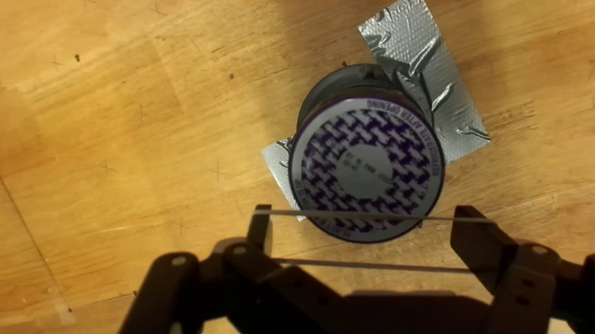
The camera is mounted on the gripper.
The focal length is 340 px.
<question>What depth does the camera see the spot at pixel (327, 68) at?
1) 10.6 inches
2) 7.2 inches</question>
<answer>1)</answer>
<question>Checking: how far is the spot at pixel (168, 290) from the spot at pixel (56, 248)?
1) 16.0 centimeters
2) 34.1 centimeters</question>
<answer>2)</answer>
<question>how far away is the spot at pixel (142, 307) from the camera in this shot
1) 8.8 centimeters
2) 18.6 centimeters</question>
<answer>1)</answer>
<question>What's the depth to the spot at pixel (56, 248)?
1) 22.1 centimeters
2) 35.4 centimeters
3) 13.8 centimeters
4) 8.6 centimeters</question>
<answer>2)</answer>
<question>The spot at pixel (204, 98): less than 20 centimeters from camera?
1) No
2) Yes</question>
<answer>1)</answer>
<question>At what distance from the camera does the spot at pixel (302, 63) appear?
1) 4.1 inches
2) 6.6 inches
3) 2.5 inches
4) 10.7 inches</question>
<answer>4)</answer>
